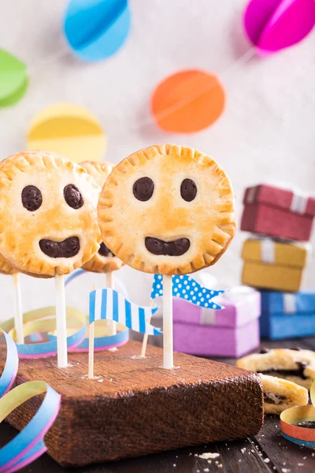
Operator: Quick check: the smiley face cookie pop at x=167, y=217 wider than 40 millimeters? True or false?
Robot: True.
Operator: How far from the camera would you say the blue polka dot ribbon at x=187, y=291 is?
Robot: Somewhere near 552 millimeters.
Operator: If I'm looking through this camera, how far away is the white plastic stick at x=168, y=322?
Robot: I'd estimate 515 millimeters.
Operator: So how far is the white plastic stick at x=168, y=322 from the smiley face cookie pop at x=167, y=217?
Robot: Somewhere around 61 millimeters.
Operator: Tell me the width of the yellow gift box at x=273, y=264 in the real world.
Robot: 59 millimeters or so.
